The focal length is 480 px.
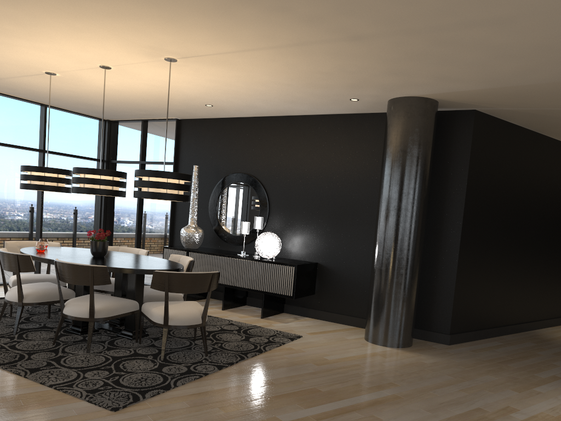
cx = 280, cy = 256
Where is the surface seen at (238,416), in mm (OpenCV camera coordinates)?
(-282, 1075, 3251)

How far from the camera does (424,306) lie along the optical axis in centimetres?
584

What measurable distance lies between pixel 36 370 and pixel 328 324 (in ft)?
11.8

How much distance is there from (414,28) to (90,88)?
14.0 feet

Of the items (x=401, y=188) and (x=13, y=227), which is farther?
(x=13, y=227)

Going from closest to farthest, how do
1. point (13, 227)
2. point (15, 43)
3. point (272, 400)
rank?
point (272, 400) → point (15, 43) → point (13, 227)

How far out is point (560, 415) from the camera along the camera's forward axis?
3.75 meters

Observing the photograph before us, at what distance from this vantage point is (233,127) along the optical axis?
23.4 feet

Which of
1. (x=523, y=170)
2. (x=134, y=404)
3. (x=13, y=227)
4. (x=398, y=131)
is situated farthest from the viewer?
(x=13, y=227)

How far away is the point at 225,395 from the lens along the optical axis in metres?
3.61

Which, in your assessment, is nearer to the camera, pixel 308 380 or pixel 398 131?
pixel 308 380

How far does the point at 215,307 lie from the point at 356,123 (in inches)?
123

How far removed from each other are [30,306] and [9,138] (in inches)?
107

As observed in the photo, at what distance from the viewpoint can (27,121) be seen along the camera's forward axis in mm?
7177

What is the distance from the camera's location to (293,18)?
337cm

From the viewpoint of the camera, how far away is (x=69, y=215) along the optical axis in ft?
26.1

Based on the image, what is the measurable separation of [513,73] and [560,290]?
4.56 metres

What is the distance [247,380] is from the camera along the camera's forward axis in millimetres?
3973

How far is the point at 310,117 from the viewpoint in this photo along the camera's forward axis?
6.51 meters

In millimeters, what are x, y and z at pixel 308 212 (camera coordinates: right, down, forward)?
(376, -597, 6579)

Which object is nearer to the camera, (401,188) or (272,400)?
(272,400)

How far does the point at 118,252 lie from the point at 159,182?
168 cm

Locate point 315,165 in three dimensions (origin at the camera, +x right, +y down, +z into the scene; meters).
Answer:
(0.47, -1.23, 6.50)
